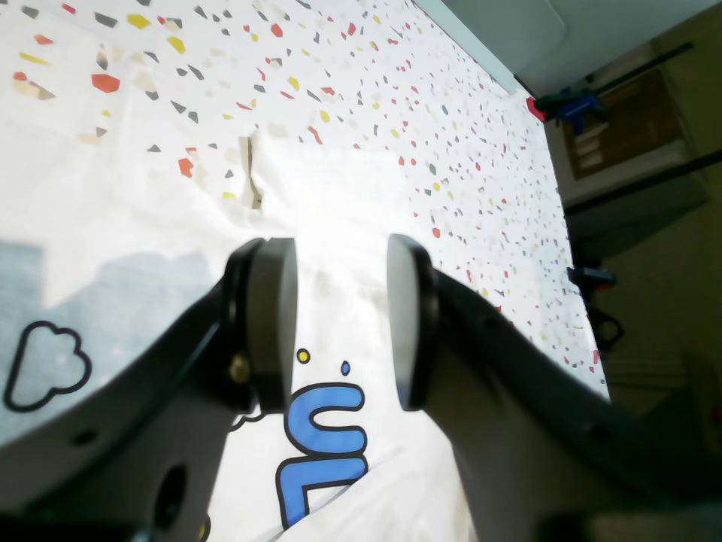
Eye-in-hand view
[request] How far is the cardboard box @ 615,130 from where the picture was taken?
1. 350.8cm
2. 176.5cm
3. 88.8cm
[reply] 2.
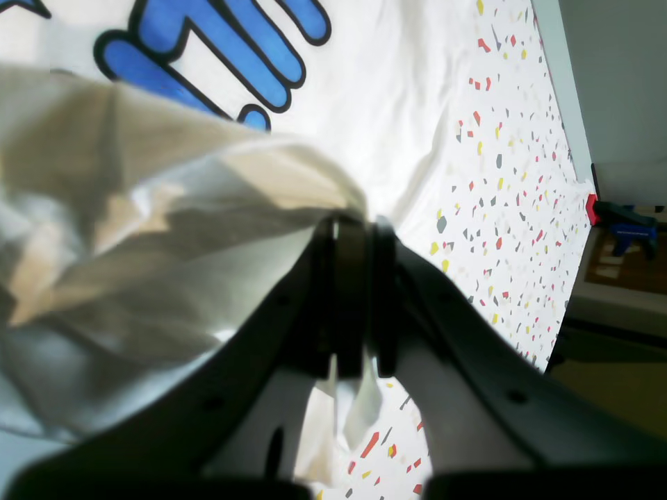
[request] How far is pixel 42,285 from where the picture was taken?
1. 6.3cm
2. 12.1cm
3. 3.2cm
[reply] 2.
